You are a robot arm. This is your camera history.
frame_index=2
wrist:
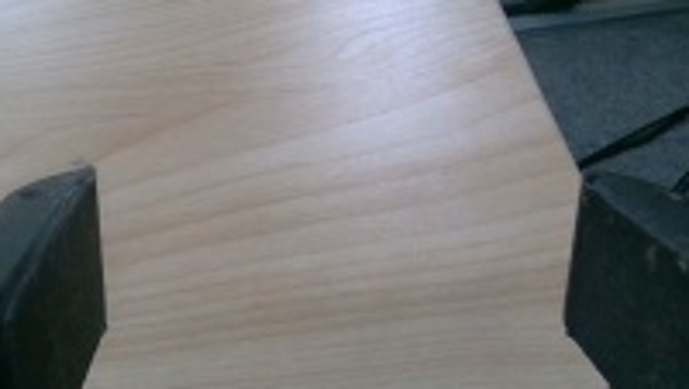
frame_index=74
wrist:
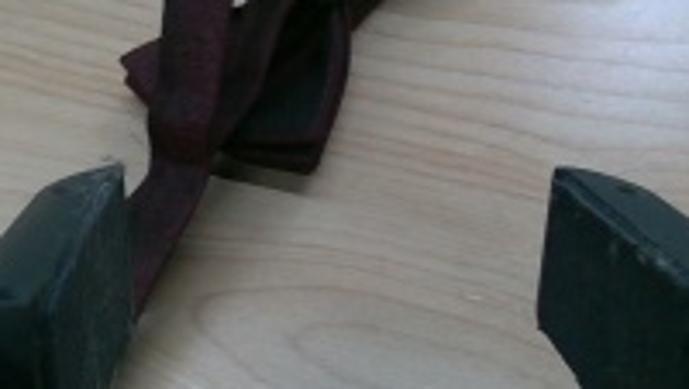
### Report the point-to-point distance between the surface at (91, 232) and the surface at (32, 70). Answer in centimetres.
Approx. 13.0cm

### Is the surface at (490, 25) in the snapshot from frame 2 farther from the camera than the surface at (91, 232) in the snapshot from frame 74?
Yes

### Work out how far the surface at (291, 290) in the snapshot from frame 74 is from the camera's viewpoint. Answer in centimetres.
Approx. 15.0cm

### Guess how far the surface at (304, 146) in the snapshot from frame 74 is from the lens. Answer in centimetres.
Approx. 15.9cm

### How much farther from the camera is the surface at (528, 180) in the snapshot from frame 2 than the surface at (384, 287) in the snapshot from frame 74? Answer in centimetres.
3.7cm

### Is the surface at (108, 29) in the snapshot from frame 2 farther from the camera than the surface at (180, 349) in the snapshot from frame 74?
Yes

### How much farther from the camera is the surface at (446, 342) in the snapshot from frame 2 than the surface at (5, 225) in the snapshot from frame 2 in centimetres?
Approx. 7.5cm

